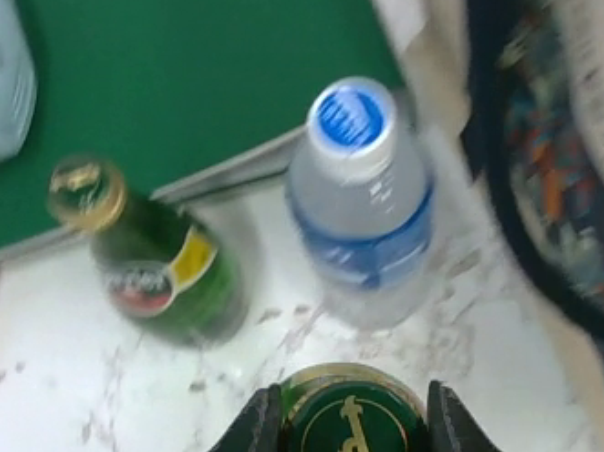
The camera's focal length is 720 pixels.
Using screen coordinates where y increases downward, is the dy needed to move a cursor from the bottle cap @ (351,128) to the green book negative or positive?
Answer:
negative
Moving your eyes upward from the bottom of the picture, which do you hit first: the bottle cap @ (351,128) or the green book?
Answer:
the bottle cap
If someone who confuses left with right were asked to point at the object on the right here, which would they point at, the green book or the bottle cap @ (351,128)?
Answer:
the green book
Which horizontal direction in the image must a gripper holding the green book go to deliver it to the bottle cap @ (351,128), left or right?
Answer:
right
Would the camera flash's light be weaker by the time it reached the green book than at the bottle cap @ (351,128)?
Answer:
yes
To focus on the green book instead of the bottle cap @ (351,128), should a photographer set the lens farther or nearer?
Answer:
farther
